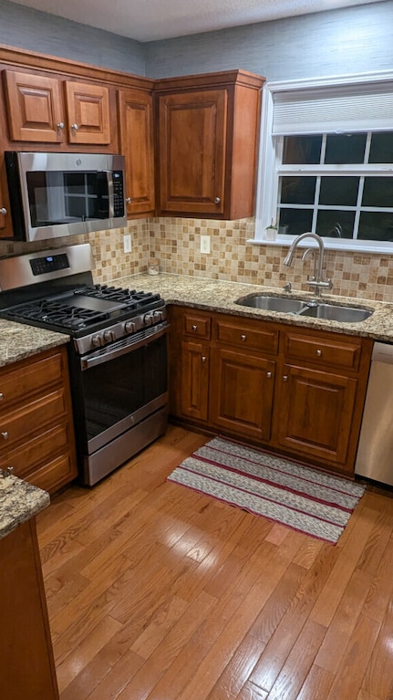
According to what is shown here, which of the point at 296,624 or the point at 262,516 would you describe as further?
the point at 262,516

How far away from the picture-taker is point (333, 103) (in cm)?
303

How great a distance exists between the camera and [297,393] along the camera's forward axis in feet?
9.35

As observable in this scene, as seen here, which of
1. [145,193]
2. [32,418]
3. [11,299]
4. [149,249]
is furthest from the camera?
[149,249]

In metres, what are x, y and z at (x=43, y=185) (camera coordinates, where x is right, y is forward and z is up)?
(-0.76, 2.44, 0.81)

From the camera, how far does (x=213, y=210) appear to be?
3123 mm

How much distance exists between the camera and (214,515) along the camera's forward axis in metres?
2.54

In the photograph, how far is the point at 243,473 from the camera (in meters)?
2.90

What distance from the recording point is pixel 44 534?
7.71ft

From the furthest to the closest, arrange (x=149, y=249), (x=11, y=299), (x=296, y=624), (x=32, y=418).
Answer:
(x=149, y=249), (x=11, y=299), (x=32, y=418), (x=296, y=624)

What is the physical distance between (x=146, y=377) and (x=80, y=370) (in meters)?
0.62

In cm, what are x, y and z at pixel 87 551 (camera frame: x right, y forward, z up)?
(-51, 226, -94)

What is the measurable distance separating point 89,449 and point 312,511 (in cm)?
122

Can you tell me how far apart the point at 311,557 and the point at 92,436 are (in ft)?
4.09

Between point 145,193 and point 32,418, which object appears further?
point 145,193

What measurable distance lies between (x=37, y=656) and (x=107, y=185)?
90.3 inches

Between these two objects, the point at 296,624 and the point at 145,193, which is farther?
the point at 145,193

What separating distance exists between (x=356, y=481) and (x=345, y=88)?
2.27 meters

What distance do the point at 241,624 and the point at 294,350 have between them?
142cm

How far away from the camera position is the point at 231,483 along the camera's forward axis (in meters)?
2.80

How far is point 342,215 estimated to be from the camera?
3.17 m

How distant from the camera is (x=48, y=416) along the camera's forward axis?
2.41 m

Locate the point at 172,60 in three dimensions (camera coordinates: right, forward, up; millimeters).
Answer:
(-164, 3369, 1941)
